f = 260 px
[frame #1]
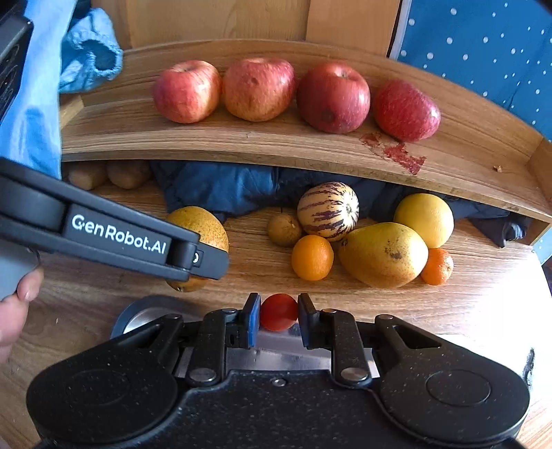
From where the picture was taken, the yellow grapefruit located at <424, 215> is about 201 mm away.
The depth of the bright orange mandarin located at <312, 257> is 191 mm.
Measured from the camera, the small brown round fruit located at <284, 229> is 211 mm away.
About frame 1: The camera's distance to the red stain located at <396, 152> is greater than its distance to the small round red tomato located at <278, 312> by 80 mm.
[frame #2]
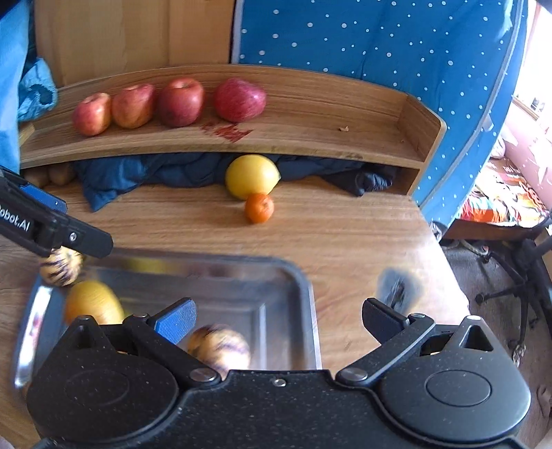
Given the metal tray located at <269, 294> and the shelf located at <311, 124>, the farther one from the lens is the shelf.
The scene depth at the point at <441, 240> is 1268 mm.
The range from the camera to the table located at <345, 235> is 307 mm.
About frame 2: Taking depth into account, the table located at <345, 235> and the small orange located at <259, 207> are 109 mm apart.
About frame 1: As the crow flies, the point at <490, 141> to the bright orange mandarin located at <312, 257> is 305 mm.
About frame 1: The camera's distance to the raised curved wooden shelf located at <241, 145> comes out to 199 mm.
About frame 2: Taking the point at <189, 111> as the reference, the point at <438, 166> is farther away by 144 mm.
